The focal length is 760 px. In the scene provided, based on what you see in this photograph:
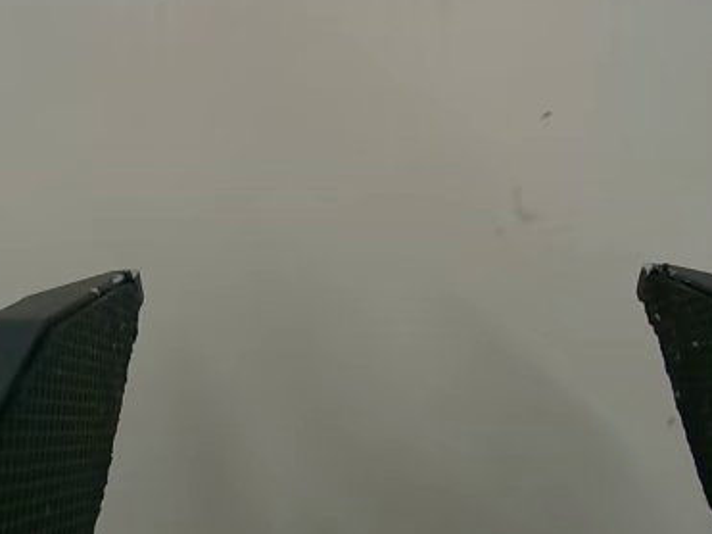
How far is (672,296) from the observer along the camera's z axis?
0.097 meters

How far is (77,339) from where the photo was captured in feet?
0.265

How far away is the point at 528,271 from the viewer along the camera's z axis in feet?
0.649

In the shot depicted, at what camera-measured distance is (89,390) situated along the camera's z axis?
3.34 inches

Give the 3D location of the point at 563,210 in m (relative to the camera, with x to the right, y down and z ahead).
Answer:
(0.057, -0.016, 0.212)

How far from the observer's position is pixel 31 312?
0.255ft

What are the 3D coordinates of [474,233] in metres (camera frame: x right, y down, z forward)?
(0.031, -0.009, 0.203)

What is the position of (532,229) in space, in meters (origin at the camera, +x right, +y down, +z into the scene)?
(0.047, -0.010, 0.207)

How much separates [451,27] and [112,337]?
0.617 ft

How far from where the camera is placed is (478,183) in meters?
0.213

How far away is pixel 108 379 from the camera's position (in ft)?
0.301

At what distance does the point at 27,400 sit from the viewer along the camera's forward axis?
2.66 inches

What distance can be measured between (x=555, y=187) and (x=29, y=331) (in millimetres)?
171

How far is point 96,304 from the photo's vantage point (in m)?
0.087
